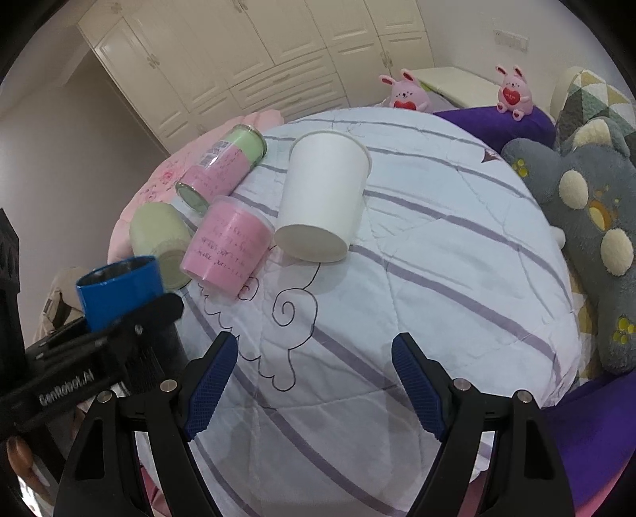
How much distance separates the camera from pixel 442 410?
0.062 m

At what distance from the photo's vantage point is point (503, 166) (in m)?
0.170

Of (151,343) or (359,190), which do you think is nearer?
(151,343)

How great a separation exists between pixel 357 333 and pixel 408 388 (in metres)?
0.058

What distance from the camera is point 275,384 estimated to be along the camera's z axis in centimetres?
14.7

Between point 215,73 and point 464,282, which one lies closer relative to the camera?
point 464,282

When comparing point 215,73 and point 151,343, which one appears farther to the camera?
point 215,73

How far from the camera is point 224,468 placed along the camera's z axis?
12.1 cm

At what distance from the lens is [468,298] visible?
0.420 feet

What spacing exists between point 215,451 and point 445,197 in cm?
26.3

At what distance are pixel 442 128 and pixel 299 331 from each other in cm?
27.9

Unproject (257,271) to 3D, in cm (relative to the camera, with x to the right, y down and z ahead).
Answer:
(-4.9, -0.1, 20.9)

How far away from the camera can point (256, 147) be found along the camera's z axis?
0.305 meters

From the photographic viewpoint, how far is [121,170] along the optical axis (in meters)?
2.068

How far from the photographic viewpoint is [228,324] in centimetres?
19.0

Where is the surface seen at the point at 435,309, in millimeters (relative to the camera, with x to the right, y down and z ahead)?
(73, 22, 133)

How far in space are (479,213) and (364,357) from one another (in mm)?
138

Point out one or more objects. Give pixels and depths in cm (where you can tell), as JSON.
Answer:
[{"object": "grey plush", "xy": [588, 223]}, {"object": "striped tablecloth", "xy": [437, 278], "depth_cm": 14.3}]
